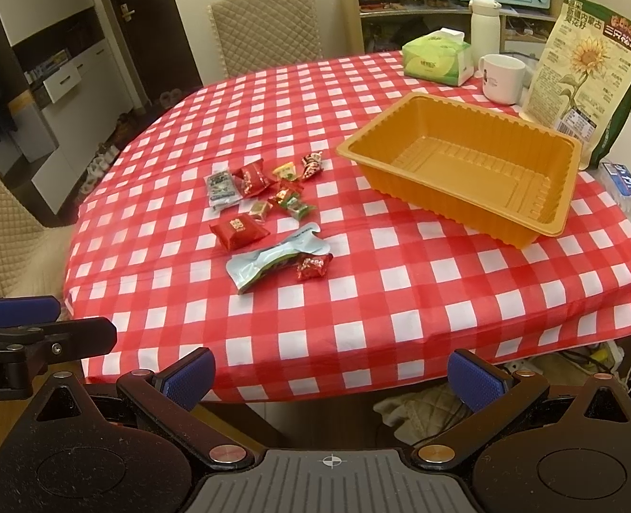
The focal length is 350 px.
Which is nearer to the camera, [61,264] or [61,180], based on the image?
[61,264]

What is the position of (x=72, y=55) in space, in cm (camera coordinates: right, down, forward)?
(-211.5, -173.6, 217.9)

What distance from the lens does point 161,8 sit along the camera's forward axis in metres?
2.47

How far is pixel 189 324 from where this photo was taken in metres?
0.38

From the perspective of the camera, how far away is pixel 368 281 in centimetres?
37.4

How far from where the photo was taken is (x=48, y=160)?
187.3 centimetres

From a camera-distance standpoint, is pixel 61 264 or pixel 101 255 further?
pixel 61 264

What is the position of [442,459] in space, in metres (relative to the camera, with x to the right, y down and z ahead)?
(0.022, 0.036, 0.053)

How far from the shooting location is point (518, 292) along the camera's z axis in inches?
12.94

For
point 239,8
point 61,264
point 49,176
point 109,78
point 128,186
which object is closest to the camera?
point 128,186

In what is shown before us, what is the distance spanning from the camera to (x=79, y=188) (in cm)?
222.9

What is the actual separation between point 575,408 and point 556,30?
0.66 meters

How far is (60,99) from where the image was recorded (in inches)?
75.95

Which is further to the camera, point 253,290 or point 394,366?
point 253,290

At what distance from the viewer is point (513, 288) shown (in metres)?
0.33

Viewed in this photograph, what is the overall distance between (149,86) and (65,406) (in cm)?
380.7

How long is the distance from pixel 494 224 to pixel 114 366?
0.46 metres

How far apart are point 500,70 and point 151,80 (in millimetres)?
3451

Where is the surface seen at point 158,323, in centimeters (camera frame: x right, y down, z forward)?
(-18.7, 7.8, 39.0)

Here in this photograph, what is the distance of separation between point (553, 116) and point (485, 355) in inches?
16.60

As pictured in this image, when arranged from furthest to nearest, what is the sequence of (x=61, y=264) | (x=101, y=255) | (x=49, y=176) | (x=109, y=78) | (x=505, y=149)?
1. (x=109, y=78)
2. (x=49, y=176)
3. (x=61, y=264)
4. (x=101, y=255)
5. (x=505, y=149)

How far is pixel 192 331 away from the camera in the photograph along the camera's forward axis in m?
0.37

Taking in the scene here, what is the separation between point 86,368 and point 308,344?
29.0cm
